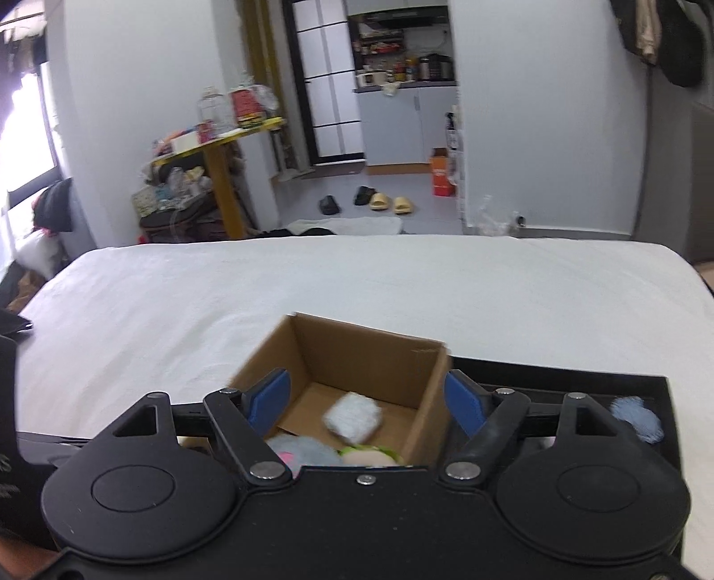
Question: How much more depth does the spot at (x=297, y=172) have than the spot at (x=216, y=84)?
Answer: 5.8 feet.

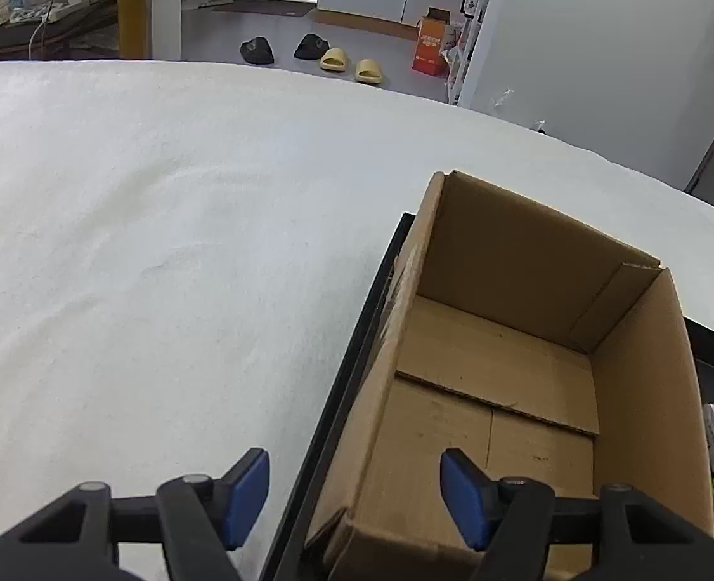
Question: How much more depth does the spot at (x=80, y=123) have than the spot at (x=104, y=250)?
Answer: 0.5 feet.

